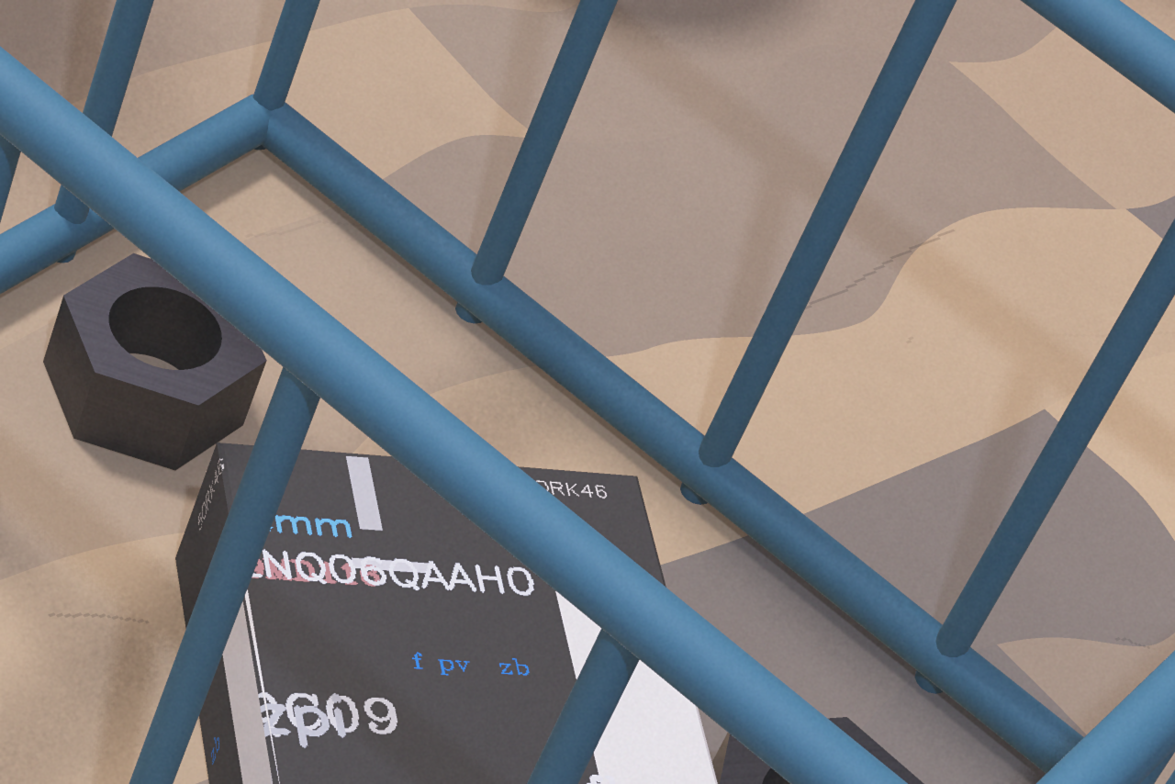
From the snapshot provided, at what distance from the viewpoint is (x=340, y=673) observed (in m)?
0.610

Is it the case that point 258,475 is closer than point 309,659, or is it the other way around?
point 258,475

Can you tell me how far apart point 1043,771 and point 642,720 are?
0.095 metres

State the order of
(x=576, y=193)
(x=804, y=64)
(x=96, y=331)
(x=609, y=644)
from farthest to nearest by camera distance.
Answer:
(x=804, y=64), (x=576, y=193), (x=96, y=331), (x=609, y=644)

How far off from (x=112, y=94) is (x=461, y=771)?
14.6 cm

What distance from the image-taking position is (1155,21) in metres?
0.866

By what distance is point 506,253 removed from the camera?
0.712 m

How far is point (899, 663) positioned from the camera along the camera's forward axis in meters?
0.696

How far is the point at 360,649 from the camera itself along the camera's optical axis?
2.018 ft

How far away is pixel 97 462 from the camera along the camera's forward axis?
26.33 inches

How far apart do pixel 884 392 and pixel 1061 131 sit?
10.5 cm

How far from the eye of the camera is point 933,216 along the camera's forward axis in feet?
2.595

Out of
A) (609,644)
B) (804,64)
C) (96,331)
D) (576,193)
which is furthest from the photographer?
(804,64)

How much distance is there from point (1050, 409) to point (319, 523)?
187 millimetres

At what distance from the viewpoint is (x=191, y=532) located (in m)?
0.649

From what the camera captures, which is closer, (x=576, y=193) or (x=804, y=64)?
(x=576, y=193)

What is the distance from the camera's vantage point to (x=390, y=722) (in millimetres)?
606

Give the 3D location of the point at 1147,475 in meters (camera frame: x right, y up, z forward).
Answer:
(0.110, -0.016, 0.755)

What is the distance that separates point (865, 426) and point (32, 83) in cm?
26.0

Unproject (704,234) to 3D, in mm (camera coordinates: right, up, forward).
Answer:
(23, 31, 764)

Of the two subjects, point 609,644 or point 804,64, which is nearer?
point 609,644

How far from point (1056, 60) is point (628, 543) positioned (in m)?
0.236

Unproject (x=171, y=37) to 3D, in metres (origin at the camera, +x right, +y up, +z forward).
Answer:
(-0.081, 0.069, 0.755)
